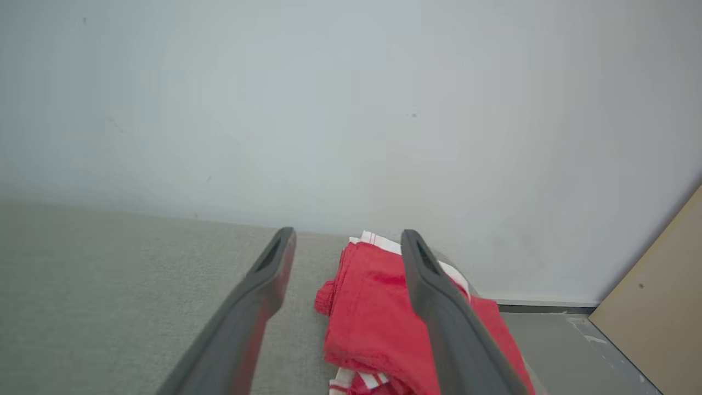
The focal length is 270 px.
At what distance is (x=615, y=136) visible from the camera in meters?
0.573

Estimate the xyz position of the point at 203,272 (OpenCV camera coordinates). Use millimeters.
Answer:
(-159, 60, 294)

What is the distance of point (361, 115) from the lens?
20.17 inches

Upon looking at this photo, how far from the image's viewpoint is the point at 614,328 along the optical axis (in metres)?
0.835

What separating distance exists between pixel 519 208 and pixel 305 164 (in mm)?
527

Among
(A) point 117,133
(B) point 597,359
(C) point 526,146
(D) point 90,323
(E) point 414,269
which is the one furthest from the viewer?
(B) point 597,359

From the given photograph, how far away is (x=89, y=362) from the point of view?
0.190 m

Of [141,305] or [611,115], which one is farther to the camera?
[611,115]

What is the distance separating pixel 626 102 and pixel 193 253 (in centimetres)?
87.0

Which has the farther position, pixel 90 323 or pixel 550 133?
pixel 550 133

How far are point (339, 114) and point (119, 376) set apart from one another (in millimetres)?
474

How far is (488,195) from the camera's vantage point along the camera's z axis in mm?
620

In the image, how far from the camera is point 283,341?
24.6 centimetres

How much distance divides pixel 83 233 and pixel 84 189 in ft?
1.102

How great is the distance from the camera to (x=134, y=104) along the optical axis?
47.0cm

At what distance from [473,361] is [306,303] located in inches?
9.93

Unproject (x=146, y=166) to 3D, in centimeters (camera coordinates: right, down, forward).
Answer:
(-40.0, -10.4, 52.4)

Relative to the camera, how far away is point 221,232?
1.230 feet

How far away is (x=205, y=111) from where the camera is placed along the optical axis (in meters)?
0.488

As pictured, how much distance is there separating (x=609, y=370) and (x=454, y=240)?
646 mm

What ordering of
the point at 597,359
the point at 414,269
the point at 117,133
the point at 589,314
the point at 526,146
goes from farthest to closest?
the point at 589,314, the point at 597,359, the point at 526,146, the point at 117,133, the point at 414,269

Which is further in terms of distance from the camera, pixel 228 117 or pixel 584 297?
pixel 584 297

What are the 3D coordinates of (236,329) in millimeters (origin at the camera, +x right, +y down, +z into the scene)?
(-28, 28, 66)
